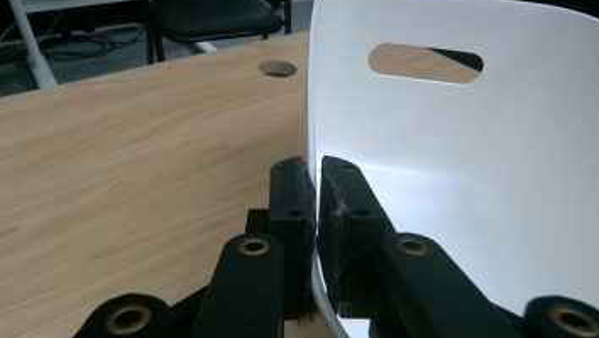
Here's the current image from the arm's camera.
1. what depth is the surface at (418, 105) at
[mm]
Around 291 mm.
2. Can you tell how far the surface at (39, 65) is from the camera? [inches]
Around 59.2 in.
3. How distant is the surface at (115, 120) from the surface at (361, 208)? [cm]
Around 33.8 cm.
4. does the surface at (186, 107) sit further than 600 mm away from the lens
Nope.
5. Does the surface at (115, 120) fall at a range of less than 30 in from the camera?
Yep.
